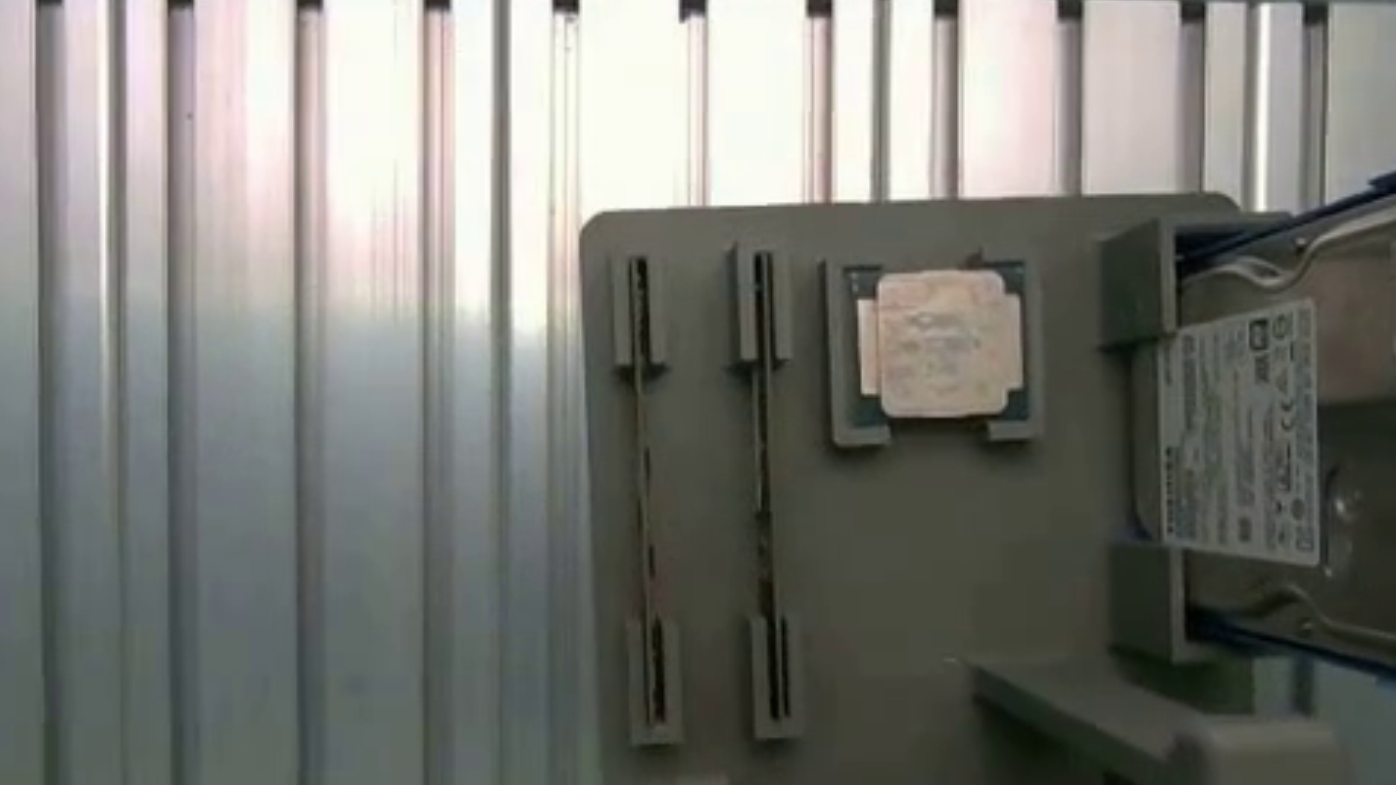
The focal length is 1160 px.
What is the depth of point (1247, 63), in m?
0.367
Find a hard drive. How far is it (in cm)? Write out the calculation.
Pixel: (1326, 398)
Edge pixels: (1347, 204), (1347, 657)
Apparent size = 657 − 204 = 453 px
Real size ≈ 10.2 cm
Depth = focal length × real size ÷ apparent size = 1160 × 10.2 ÷ 453 = 26.1 cm
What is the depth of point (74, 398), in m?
0.357
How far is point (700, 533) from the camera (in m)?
0.354
